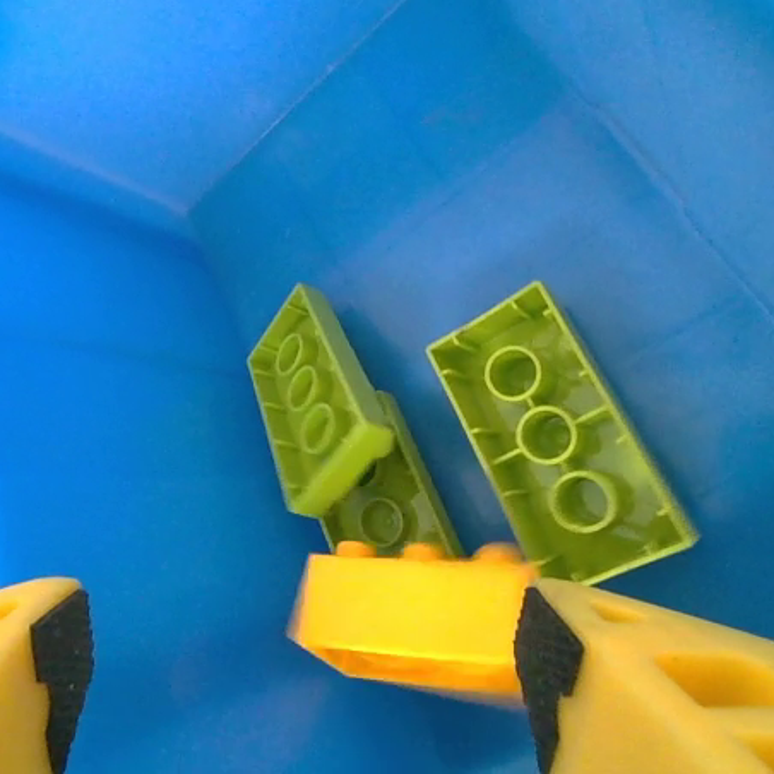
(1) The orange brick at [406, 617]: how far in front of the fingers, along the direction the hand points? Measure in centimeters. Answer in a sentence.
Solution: The fingertips would draw even with the orange brick at [406, 617] after a forward move of 3.0 centimetres.
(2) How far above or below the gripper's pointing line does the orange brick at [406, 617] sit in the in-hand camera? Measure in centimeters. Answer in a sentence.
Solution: On the wrist cam picture, the orange brick at [406, 617] is away from where the fingers aim, vertically, by 3.4 centimetres down.
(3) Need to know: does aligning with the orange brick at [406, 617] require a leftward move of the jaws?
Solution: No.
